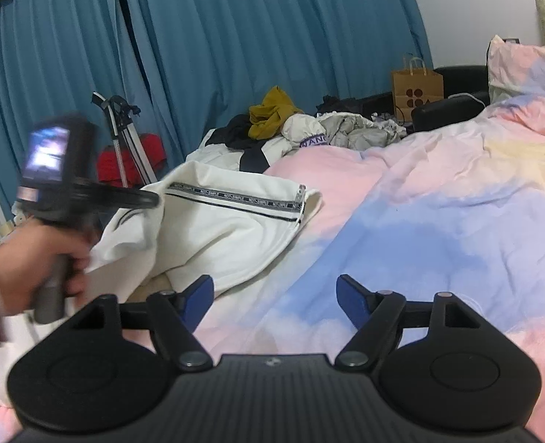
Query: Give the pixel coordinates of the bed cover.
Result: x=435, y=214
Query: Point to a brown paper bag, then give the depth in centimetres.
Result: x=417, y=89, 113 cm
